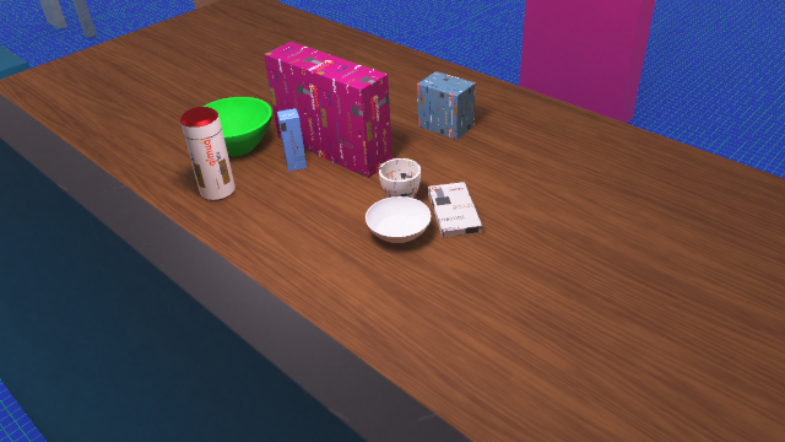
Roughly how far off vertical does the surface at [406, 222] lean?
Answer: 89°
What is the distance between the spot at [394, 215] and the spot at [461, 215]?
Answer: 9.5 cm
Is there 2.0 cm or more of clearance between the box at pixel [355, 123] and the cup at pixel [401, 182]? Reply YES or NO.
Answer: YES
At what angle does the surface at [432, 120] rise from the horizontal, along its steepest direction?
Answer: 90°
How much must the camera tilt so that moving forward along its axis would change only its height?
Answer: 52°
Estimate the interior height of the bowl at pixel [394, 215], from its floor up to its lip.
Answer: 2.2 cm
